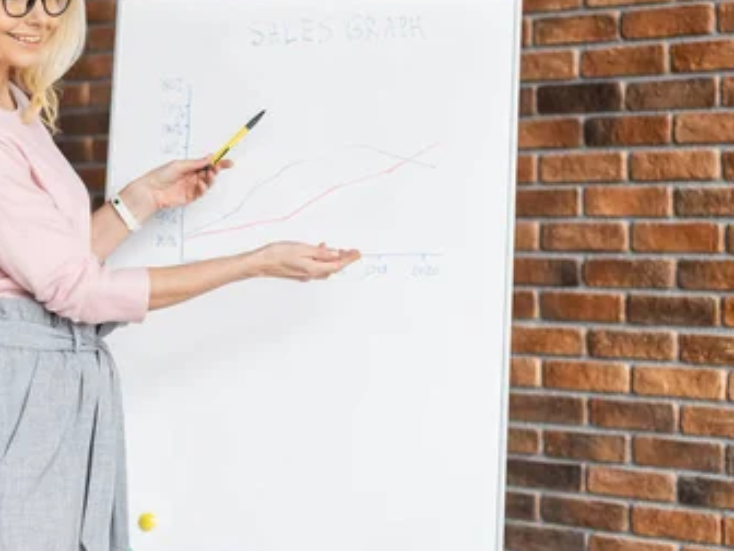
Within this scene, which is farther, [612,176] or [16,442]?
[612,176]

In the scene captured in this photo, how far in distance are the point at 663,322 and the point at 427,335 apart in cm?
66

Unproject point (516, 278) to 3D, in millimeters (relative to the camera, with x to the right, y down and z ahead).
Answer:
(315, 7, 3439)

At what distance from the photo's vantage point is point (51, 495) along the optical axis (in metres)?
2.46

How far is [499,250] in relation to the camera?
2.72 m

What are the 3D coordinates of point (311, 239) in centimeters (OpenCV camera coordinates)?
(-9, -6, 280)

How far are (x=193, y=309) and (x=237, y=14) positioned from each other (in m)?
0.52

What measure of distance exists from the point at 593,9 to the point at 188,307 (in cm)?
105

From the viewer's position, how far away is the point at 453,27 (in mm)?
2784

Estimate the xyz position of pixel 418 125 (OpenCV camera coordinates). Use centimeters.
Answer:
(9, -25, 278)

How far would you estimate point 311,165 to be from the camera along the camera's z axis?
2.82m

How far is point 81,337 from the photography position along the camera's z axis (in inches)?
100

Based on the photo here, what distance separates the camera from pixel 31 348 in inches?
97.5

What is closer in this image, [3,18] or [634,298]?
[3,18]

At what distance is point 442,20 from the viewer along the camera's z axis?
2.79 meters

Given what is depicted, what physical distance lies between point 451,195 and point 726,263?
660 millimetres

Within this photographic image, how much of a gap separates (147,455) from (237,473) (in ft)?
0.55

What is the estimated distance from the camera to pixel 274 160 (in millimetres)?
2837

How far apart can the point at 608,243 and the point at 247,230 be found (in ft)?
2.70

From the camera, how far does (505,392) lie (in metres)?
2.72
